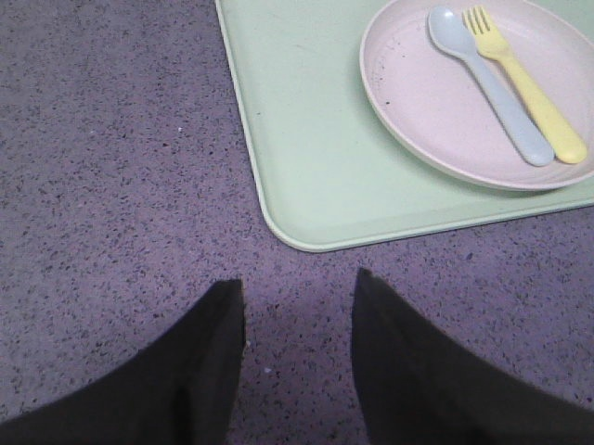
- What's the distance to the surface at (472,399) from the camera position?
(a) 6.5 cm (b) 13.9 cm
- a
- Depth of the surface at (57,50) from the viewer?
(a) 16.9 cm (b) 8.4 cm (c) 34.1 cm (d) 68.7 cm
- c
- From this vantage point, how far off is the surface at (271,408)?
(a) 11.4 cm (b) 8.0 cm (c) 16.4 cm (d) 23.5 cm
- d
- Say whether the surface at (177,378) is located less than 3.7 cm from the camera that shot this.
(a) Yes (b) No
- b
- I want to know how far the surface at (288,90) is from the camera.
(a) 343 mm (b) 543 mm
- a
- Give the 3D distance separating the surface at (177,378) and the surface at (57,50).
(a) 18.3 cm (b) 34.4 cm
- b
